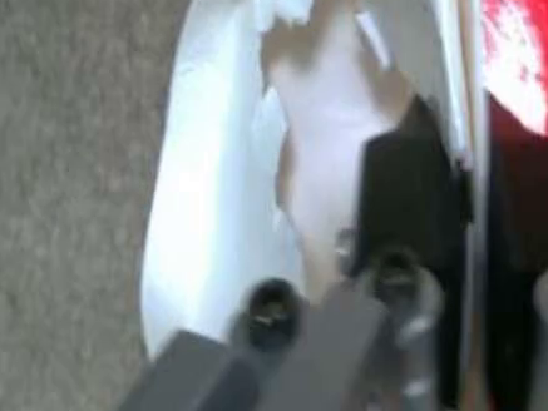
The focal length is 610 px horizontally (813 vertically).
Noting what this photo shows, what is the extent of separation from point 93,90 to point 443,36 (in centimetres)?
7.6

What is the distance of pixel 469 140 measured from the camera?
0.112 metres

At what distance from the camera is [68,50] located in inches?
5.50

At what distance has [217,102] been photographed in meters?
0.138

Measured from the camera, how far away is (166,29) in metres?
0.139

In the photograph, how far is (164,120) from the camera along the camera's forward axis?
0.140 m

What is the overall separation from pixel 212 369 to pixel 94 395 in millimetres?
70

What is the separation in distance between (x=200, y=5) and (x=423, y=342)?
0.077m

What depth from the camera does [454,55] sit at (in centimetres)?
11.2

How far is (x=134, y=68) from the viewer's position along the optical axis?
0.140m

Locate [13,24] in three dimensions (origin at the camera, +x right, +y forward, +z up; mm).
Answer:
(-54, 140, 29)

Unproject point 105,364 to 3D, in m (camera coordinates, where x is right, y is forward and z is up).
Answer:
(-0.035, 0.143, -0.025)

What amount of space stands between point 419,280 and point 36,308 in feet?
0.288

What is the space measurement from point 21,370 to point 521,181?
10.7cm

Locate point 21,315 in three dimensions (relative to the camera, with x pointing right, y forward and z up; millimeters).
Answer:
(-51, 143, -17)

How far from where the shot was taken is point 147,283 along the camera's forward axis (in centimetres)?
14.0

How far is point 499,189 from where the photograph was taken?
103mm
